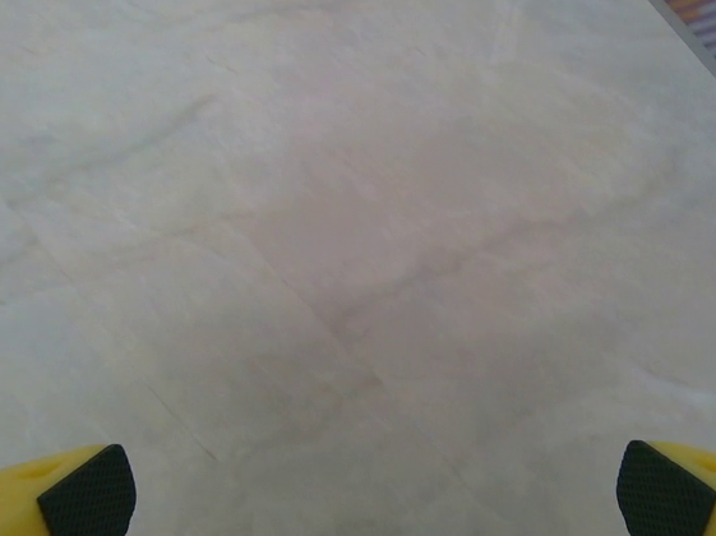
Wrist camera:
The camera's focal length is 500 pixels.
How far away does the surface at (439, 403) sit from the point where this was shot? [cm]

15.9 centimetres

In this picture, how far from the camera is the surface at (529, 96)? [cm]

23.2 centimetres

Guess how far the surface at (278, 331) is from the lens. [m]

0.171 metres

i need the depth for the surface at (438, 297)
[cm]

17.8 centimetres

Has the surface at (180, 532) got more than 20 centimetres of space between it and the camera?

no

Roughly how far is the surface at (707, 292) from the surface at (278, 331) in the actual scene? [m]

0.156 metres

